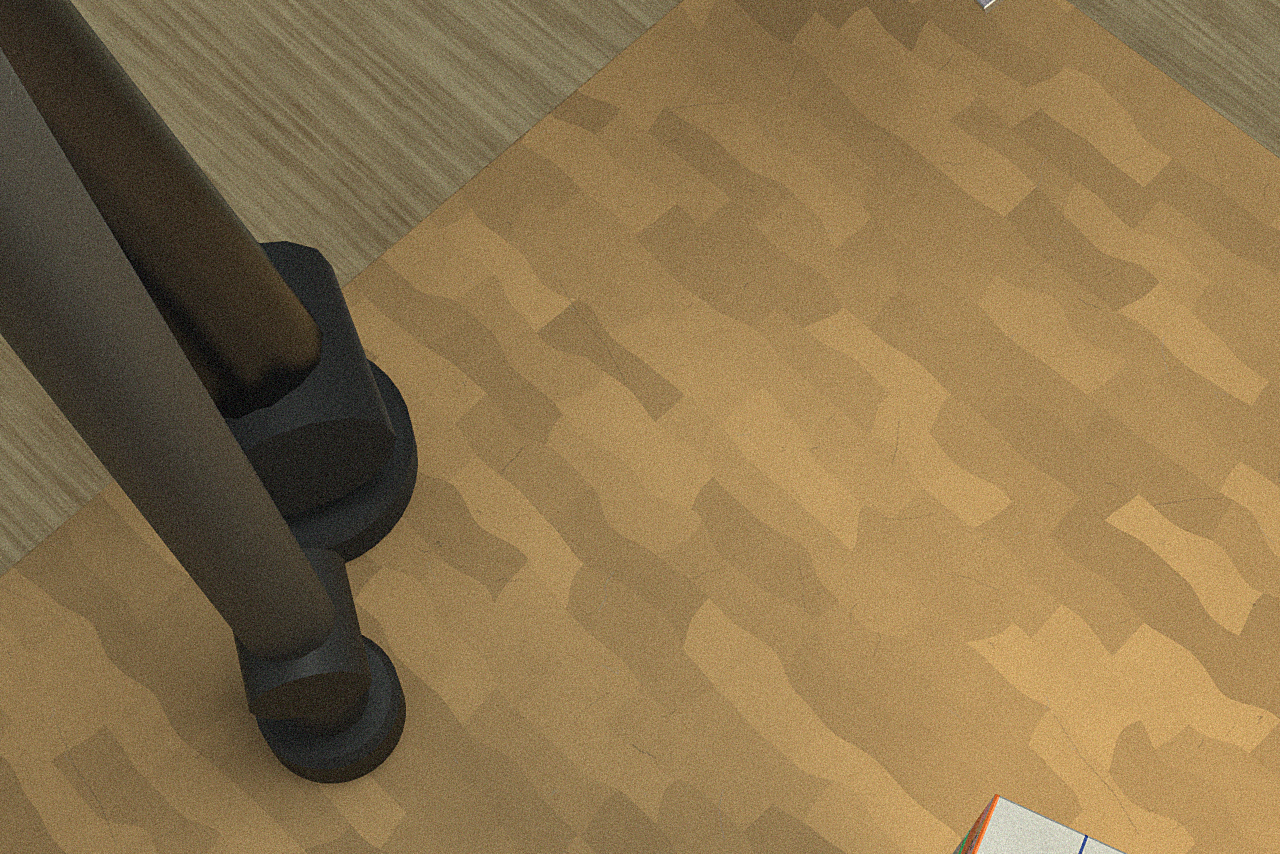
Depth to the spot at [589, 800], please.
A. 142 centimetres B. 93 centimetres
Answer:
B.
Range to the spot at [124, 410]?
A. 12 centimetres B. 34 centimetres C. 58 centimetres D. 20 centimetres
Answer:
C.
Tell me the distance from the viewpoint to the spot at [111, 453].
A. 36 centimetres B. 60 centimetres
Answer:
B.
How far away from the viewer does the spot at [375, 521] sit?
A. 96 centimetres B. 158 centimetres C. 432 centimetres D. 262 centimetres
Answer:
A.
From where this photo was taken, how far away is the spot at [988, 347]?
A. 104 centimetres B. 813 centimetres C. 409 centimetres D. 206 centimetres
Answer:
A.
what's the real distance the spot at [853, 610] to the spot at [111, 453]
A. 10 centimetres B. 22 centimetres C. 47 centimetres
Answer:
C.
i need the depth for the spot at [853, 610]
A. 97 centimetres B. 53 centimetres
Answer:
A.
